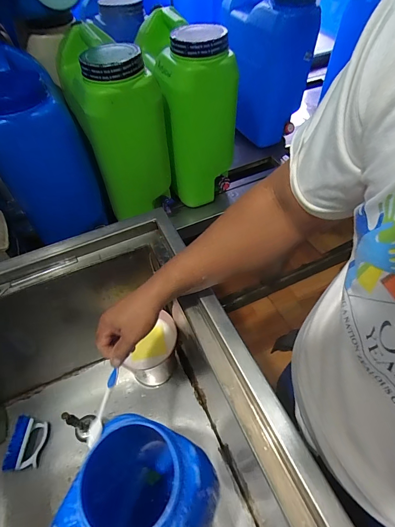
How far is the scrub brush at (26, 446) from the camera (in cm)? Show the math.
Opposite edges: (30, 416), (10, 471)
Actual size across the view ≈ 13.6 cm
Size in the image = √((30 − 10)² + (471 − 416)²) = 59 px
Focal length ≈ 310 px
Distance = focal length × actual size ÷ size in the image = 310 × 13.6 ÷ 59 = 71.5 cm
